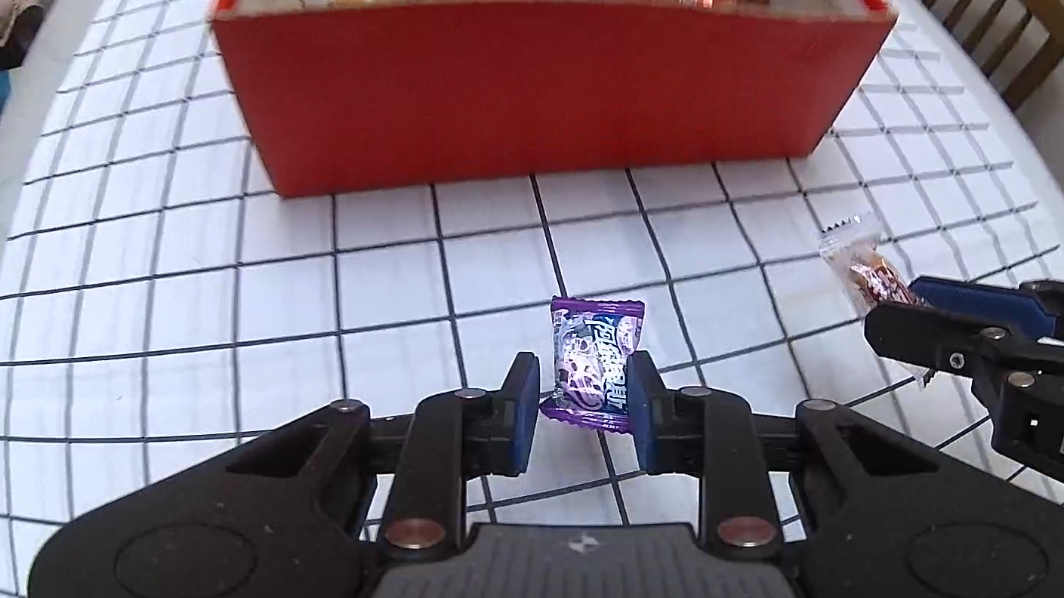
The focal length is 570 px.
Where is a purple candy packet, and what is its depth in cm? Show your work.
Location: (597, 336)
Opposite edges: (584, 426), (598, 300)
Span in the image = √((598 - 584)² + (426 - 300)²) = 127 px
Physical span ≈ 3.7 cm
Depth = focal length × physical span / span in the image = 570 × 3.7 / 127 = 16.6 cm
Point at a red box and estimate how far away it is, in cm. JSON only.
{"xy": [493, 84], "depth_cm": 20.6}
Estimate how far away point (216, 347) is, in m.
0.20
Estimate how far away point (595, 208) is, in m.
0.27
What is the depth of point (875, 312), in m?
0.16
